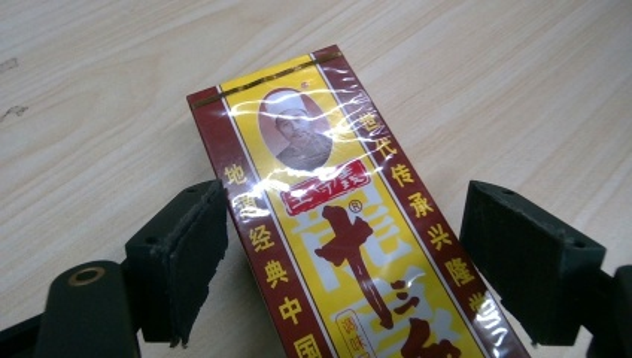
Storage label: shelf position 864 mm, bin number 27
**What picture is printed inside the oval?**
The oval has a portrait of a person in it.

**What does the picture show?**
A shiny yellow and dark red box with Chinese writing lies on a pale wood-grain surface between two black gripper jaws.

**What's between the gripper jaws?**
A yellow and dark red box

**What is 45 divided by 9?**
45 divided by 9 is 5.

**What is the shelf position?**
The shelf position is 864 mm.

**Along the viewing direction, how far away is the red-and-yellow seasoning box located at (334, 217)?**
About 0.098 m

